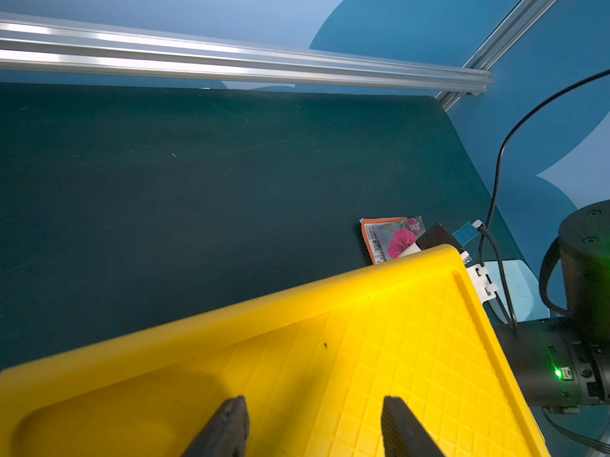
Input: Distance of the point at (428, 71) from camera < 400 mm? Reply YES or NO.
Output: NO
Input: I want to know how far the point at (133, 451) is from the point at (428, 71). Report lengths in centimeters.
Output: 64.0 cm
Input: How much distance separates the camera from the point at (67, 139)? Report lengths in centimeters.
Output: 31.2 cm
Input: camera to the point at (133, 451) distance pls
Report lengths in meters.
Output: 0.093 m
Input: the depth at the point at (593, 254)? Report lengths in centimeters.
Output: 16.0 cm
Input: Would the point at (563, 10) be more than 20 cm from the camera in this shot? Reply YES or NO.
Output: YES
